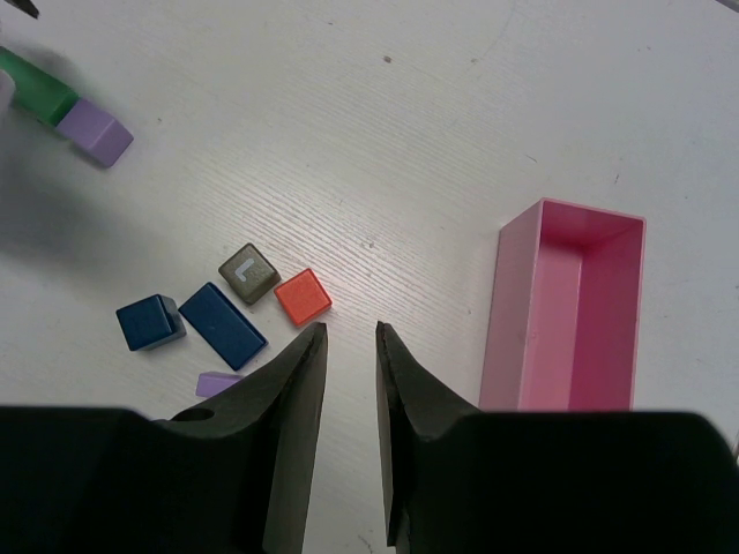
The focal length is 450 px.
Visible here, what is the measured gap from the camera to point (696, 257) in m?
0.373

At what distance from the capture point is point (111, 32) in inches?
13.82

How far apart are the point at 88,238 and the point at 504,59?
0.361 m

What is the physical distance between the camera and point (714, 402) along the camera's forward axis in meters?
0.357

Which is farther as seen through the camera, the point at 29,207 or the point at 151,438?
the point at 29,207

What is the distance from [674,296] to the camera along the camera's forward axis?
366 millimetres

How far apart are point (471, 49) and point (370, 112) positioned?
10.7cm

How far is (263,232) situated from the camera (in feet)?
1.117

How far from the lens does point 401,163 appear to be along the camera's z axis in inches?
14.14

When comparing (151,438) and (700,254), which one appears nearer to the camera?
(151,438)

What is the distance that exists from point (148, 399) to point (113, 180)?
0.164 metres

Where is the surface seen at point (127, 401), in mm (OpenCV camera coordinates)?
(-169, 82, 313)

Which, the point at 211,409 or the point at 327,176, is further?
the point at 327,176

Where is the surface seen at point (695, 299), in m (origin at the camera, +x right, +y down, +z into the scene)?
(0.268, 0.013, 0.368)

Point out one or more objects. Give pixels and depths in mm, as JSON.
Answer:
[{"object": "blue cube", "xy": [148, 322], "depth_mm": 295}, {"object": "red cube", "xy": [304, 297], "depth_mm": 308}, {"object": "dark cube", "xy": [248, 272], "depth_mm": 307}, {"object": "blue bar", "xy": [222, 324], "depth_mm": 314}, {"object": "pink tray", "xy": [566, 312], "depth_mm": 353}]

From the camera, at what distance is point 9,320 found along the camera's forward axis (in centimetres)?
31.3

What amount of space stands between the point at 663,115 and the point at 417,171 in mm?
227

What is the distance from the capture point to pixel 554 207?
297 millimetres
